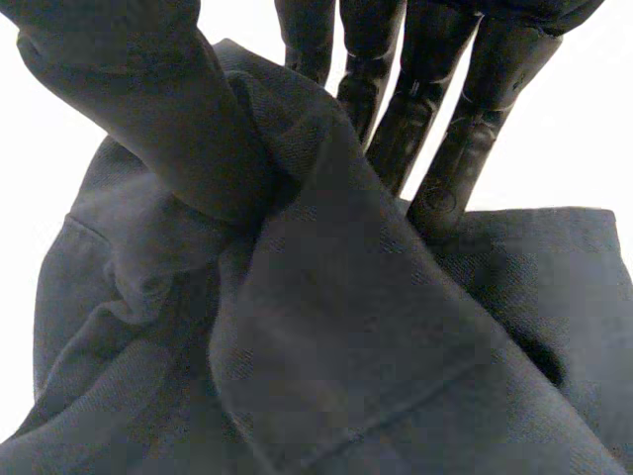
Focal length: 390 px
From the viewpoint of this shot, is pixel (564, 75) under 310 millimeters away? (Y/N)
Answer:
N
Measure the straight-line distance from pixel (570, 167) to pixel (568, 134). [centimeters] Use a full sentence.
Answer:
The distance from pixel (570, 167) to pixel (568, 134) is 5.2 centimeters.
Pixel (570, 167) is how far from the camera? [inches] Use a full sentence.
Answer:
The z-distance from the camera to pixel (570, 167) is 23.4 inches.
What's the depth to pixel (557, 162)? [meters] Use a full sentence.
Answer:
Looking through the camera, pixel (557, 162) is about 0.606 meters away.
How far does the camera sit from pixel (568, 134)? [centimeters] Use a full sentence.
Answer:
The depth of pixel (568, 134) is 59.5 centimeters.
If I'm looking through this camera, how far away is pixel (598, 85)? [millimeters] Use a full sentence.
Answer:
The z-distance from the camera to pixel (598, 85) is 567 millimeters.
